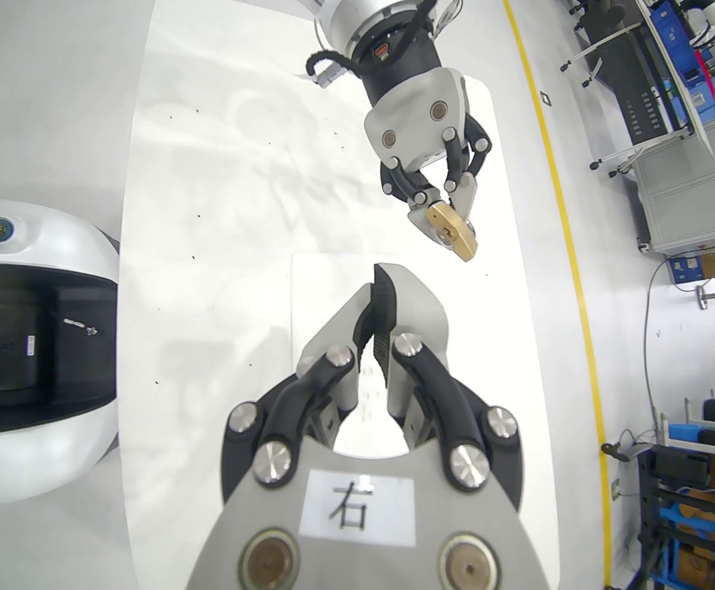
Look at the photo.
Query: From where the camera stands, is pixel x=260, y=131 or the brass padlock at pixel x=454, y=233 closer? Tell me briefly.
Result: The brass padlock at pixel x=454, y=233 is the nearer one.
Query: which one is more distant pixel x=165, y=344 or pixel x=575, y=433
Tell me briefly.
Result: That would be pixel x=575, y=433.
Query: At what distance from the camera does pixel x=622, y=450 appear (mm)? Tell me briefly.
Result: Somewhere near 1785 millimetres.
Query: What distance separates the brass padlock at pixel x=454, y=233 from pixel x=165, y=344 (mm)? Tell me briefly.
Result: Estimated: 303 millimetres.
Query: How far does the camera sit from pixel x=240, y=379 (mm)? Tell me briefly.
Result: Approximately 290 millimetres.
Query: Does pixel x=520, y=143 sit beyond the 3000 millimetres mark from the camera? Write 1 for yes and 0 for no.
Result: 0
